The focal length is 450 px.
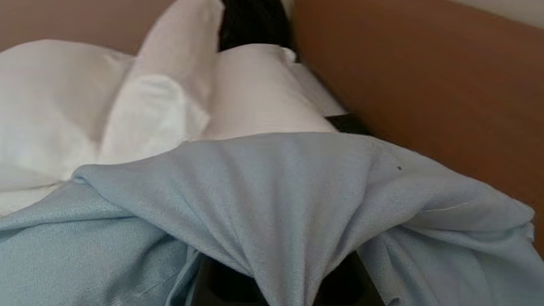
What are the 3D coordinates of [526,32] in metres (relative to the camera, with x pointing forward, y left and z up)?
(0.599, -0.317, 0.149)

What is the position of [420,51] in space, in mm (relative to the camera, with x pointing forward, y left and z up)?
(807, -253, 172)

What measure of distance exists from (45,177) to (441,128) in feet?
2.389

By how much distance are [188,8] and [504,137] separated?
0.834 meters

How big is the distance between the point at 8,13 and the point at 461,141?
2045mm

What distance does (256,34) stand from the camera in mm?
1573

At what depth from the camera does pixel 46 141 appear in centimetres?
84.4

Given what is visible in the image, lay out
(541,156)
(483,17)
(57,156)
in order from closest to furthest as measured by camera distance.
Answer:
(541,156), (483,17), (57,156)

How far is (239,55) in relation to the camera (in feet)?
3.511

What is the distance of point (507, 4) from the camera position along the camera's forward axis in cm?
68.8

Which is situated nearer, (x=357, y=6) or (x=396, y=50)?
(x=396, y=50)

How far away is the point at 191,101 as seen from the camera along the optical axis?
677 millimetres

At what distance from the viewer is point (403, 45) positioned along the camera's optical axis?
87.0 centimetres

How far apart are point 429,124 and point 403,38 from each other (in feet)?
0.616

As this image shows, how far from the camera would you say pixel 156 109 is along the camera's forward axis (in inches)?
28.31

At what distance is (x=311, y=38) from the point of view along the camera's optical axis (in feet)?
4.723

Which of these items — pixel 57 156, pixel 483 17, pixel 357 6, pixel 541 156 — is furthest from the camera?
pixel 357 6

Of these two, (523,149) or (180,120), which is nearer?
(523,149)

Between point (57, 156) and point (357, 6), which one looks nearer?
point (57, 156)

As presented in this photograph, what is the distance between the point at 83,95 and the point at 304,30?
0.779 m

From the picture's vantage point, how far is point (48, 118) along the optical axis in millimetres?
876

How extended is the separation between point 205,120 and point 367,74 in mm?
482

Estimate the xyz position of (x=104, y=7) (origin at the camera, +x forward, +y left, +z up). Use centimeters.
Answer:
(206.6, 77.5, 66.9)
